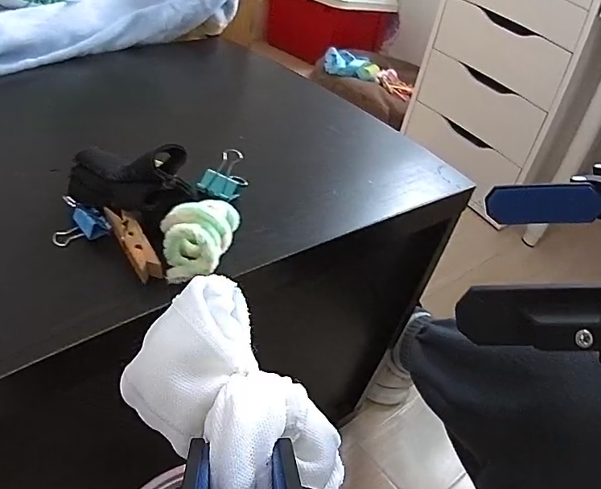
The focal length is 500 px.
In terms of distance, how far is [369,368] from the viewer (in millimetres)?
568

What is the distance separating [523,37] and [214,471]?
108.9 cm

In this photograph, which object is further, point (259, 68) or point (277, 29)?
point (277, 29)

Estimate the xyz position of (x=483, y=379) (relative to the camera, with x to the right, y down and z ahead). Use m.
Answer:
(0.169, 0.115, 0.418)

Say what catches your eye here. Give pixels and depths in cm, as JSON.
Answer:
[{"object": "white knotted cloth", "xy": [203, 354], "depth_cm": 12.2}]

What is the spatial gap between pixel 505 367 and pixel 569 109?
0.798 metres

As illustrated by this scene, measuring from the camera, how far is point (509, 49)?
0.961 metres

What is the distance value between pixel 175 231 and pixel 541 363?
29.2 cm

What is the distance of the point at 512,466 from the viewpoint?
350 millimetres

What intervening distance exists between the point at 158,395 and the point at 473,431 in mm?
373

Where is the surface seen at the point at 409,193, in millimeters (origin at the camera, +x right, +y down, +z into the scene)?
(84, -41, 376)

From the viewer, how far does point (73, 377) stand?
8.54 inches

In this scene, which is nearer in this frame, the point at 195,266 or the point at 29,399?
the point at 29,399

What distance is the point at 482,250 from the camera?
106.5cm

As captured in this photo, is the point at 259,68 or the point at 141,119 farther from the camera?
the point at 259,68

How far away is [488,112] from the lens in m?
1.059

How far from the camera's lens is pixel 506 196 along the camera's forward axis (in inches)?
8.61

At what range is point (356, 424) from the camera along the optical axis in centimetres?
64.7
